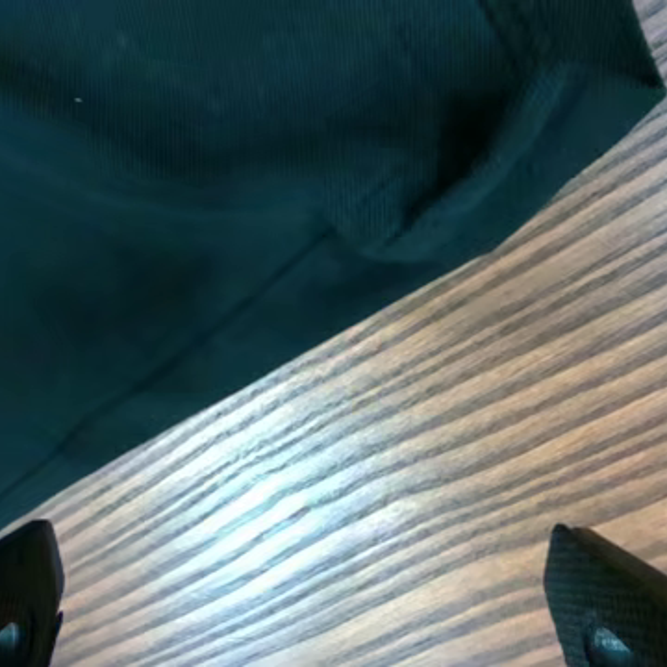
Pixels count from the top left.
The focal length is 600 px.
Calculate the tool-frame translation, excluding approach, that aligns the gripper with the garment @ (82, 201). left: 54 mm, up: 41 mm
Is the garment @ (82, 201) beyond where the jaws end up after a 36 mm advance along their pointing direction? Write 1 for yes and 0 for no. 1
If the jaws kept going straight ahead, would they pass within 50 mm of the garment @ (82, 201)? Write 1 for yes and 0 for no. 0
